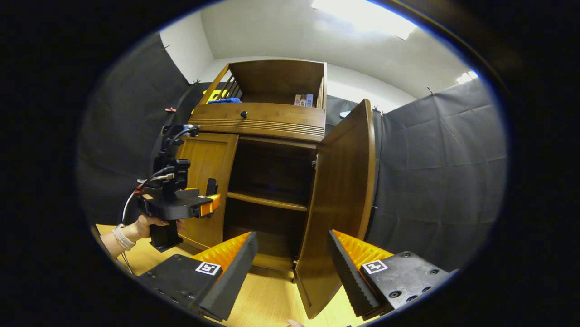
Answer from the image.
The point at [294, 108] — depth? (in metres)
0.492
Could you estimate how far the blue cloth at [225, 100] is from the camera? (in metres)
0.555
How far is the point at [298, 176] from the blue cloth at [225, 100]? (in metres)
0.594
distance camera the point at [345, 101]
(in metres)
1.192
How far is it from the point at [195, 124] over to the point at [268, 268]? (in metres)
0.712
What's the 3D distance the point at [379, 81] to the point at [181, 91]? (in metres)
2.423
Of the point at [181, 91] and the point at [195, 124], which has the smaller depth?
point at [195, 124]
